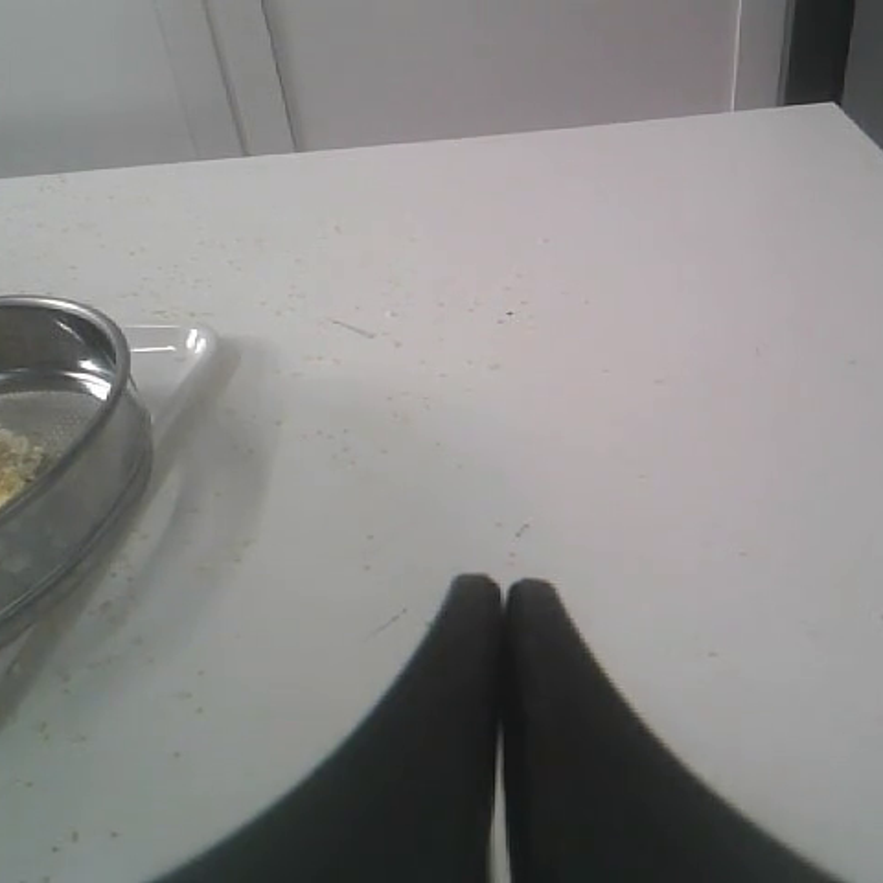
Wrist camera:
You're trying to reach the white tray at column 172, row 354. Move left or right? left
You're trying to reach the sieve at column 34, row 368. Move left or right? left
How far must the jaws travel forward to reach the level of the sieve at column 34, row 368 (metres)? 0.329
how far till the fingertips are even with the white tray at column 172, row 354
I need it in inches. 13.8
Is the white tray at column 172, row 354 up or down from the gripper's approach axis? down
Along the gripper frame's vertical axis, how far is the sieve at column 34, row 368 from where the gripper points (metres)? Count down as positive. 0.069
